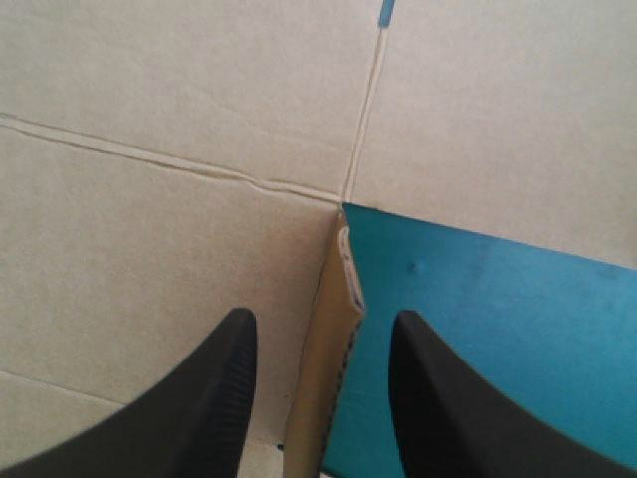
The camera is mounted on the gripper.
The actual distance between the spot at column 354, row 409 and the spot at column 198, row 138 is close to 119 mm.
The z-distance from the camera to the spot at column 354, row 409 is 191 mm.
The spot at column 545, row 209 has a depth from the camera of 171 mm.
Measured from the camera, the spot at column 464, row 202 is 174 mm away.
